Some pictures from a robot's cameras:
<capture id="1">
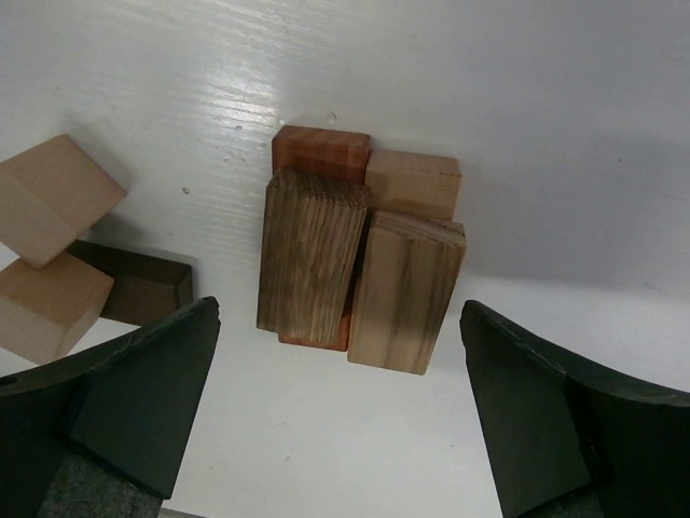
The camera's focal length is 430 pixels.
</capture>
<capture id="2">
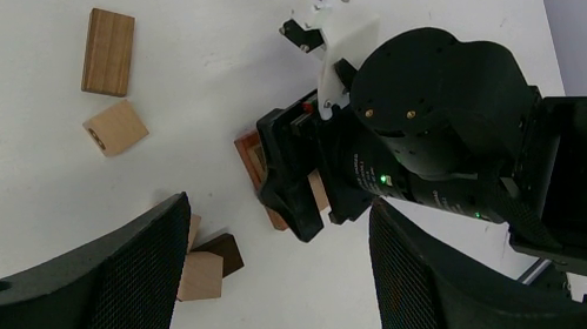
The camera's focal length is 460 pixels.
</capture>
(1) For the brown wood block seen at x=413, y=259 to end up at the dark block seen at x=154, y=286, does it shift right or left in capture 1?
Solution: Left
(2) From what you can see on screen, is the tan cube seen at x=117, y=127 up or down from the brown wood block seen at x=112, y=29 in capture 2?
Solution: Down
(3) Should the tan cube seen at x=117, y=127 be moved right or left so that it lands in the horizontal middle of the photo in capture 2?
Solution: Right
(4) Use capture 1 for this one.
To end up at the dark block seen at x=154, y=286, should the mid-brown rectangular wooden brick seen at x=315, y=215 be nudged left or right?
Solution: Left
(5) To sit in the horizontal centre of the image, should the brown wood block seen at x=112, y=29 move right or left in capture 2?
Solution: Right
